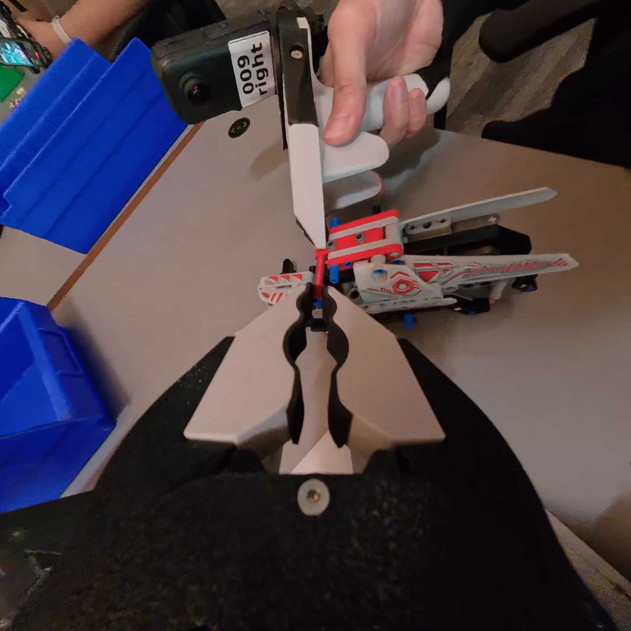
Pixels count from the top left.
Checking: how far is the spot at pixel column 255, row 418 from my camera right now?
68 mm
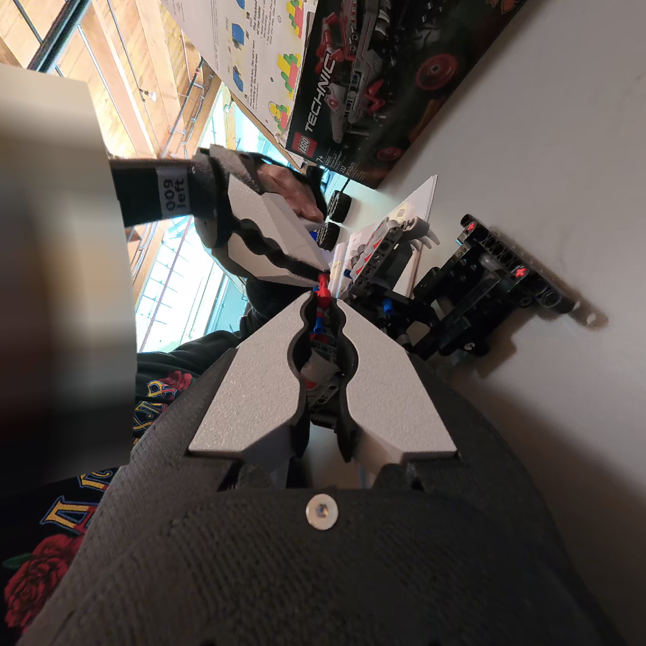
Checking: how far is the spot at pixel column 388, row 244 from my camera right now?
140 mm
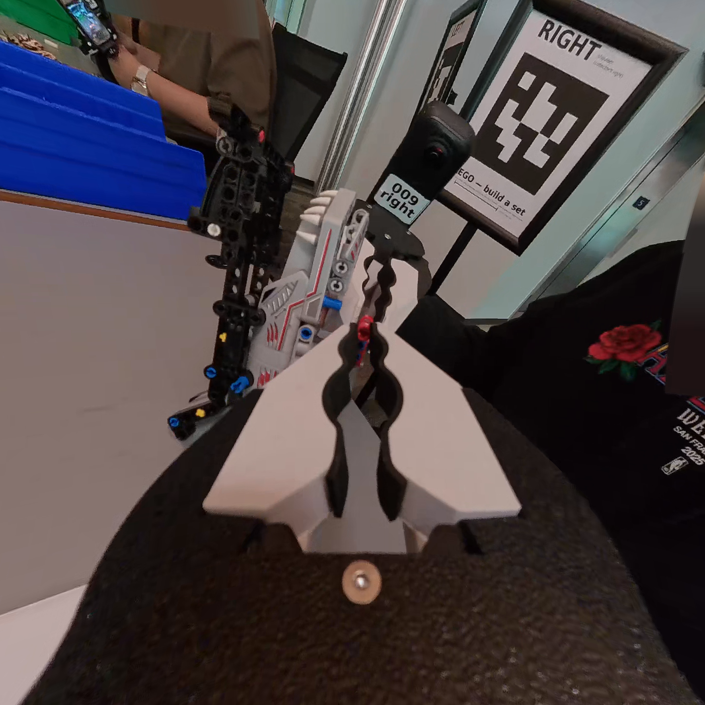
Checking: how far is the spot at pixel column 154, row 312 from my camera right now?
336 mm
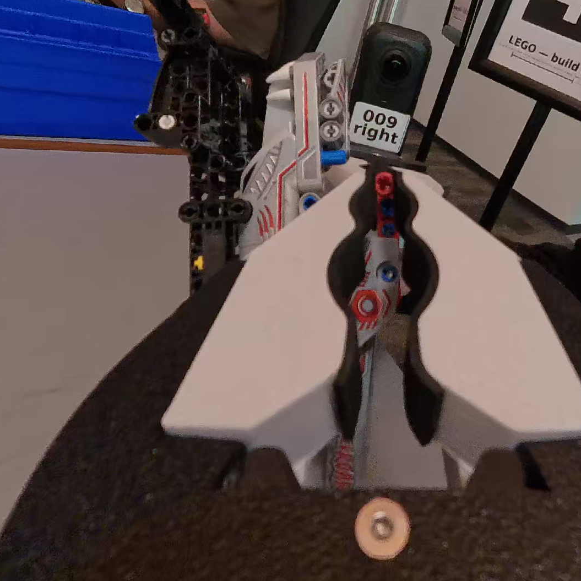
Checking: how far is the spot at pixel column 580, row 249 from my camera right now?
376 mm
